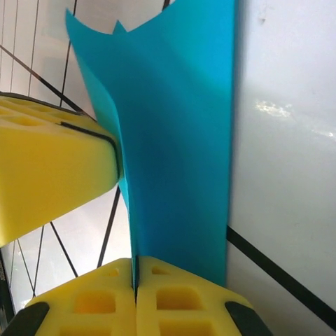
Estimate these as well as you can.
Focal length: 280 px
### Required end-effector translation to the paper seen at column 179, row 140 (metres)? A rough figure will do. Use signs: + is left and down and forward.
(-0.01, -0.04, 0.02)

